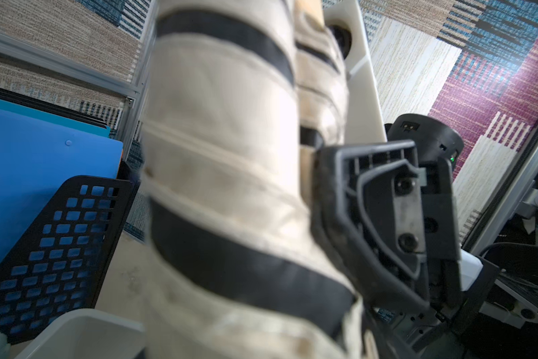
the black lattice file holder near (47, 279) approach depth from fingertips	7 inches
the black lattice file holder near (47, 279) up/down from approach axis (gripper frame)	down 7 inches
